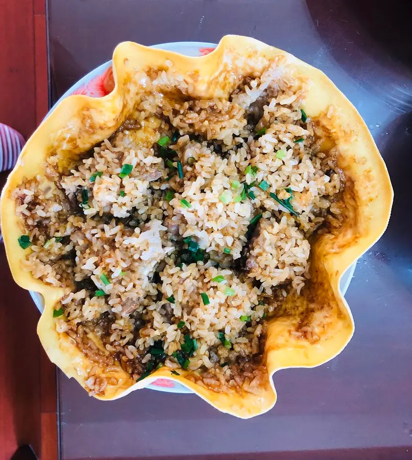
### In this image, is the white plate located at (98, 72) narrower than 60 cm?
yes

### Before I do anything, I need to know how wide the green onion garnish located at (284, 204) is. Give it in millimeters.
about 7 mm

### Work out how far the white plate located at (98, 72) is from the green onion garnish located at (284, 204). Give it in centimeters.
about 16.2 cm

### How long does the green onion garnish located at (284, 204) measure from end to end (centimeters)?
about 2.5 cm

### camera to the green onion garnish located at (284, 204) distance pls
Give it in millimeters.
about 435 mm

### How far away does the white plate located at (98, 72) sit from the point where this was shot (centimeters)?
about 43.8 cm

